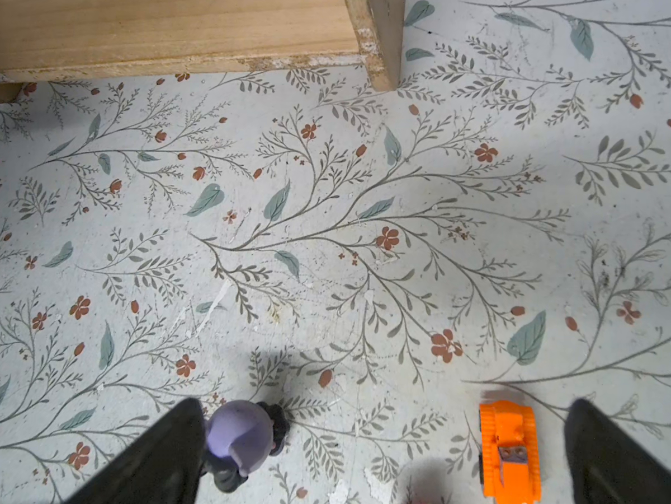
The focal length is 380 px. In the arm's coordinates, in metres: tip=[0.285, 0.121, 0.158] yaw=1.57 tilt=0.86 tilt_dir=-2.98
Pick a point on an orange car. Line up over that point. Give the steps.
Orange car: at (510, 452)
Where the gripper would land: (425, 384)
Gap right in the picture: about 0.043 m
Gap up in the picture: about -0.028 m
Picture right, in the arm's axes = (cos(yaw), sin(yaw)) = (cos(1.57), sin(1.57)) = (0.001, 1.000)
Picture up, in the arm's axes = (-sin(yaw), cos(yaw)) = (-1.000, 0.001)
Move = gap right * picture right + gap up * picture up = 0.043 * (0.001, 1.000) + (-0.028) * (-1.000, 0.001) = (0.028, 0.043) m
Goal = tip + move = (0.285, 0.121) + (0.028, 0.043) = (0.313, 0.164) m
Length of the move = sqrt(0.028^2 + 0.043^2) = 0.051 m
Lined up before the move (within 0.02 m)? 0.051 >= 0.02, so no
